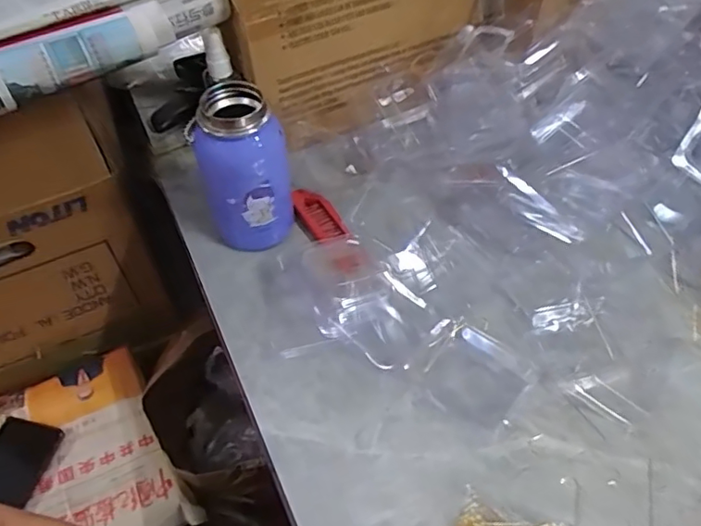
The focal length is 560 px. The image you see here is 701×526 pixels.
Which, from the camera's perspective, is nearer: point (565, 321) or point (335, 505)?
point (335, 505)

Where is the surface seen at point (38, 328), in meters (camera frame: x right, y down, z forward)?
(-0.406, 0.085, 0.731)

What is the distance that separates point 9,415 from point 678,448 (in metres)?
0.74

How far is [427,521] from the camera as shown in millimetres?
379

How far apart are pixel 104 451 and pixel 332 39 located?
1.811 feet

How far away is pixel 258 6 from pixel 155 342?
55.2cm

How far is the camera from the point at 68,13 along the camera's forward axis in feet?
1.49

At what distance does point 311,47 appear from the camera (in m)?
0.55

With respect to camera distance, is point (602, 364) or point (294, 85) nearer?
point (602, 364)

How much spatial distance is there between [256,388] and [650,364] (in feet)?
1.03

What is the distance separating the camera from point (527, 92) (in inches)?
21.52

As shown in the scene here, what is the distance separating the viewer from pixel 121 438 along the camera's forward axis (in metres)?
0.70

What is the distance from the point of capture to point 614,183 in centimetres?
50.9

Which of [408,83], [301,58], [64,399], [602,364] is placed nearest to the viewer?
[602,364]

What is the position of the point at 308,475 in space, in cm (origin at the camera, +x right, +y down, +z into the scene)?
(-3.0, 15.1, 39.9)

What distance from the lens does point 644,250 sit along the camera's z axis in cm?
50.3

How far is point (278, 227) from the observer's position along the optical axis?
0.52m

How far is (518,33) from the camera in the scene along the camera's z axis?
0.57m

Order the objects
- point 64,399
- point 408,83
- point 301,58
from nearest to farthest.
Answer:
point 301,58, point 408,83, point 64,399

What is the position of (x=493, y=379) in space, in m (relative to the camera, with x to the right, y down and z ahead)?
(0.113, 0.092, 0.443)

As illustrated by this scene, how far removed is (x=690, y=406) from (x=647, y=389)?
31 millimetres

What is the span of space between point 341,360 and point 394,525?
0.422 feet

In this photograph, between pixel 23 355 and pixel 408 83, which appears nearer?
pixel 408 83
